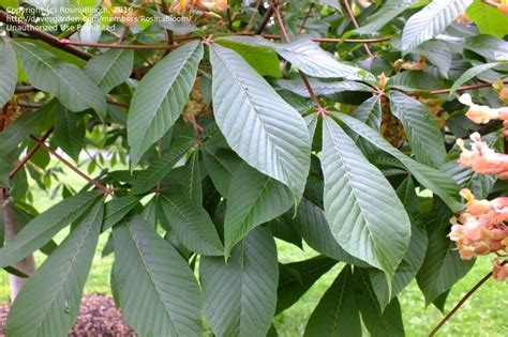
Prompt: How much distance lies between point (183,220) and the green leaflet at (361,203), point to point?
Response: Taking depth into account, point (183,220) and the green leaflet at (361,203) are 19.6cm apart.

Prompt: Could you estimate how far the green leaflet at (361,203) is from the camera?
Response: The range from the camera to the green leaflet at (361,203) is 67.4cm.

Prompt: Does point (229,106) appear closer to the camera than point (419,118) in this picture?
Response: Yes.

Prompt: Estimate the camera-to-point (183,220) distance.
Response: The estimated depth of point (183,220) from the camera is 80.0cm.

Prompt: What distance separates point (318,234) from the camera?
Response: From where the picture was taken, point (318,234) is about 78.7cm away.

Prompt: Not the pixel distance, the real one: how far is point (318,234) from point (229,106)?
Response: In the real scene, point (318,234) and point (229,106) are separated by 15.8cm, point to point.

